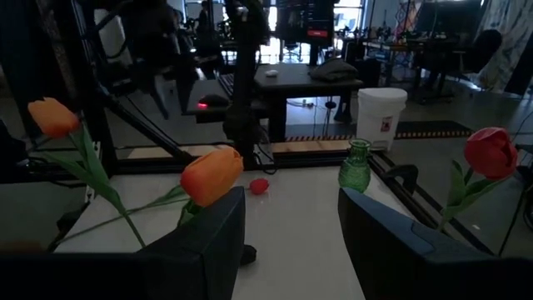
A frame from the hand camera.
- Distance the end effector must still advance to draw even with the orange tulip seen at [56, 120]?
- The gripper's remaining advance to be level with the orange tulip seen at [56, 120] is 18.0 cm.
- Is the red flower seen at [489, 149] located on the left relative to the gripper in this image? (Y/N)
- N.
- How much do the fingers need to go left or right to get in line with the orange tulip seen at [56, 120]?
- Centering the tool tip on the orange tulip seen at [56, 120] calls for a sideways translation of 23.5 cm left.
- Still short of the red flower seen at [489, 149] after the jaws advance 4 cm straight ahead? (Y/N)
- Y.
